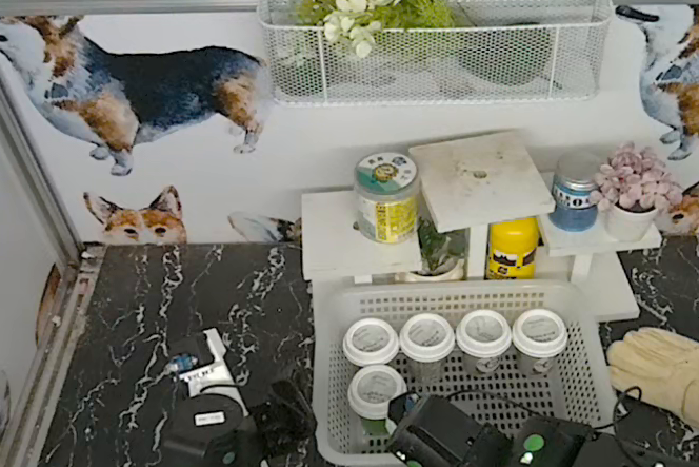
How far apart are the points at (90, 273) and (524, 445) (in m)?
0.888
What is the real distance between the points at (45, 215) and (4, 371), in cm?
24.7
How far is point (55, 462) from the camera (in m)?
1.004
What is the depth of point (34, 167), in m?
1.116
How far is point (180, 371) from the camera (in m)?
0.706
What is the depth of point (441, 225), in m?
0.943
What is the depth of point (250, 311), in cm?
116.1
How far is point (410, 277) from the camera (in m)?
1.076
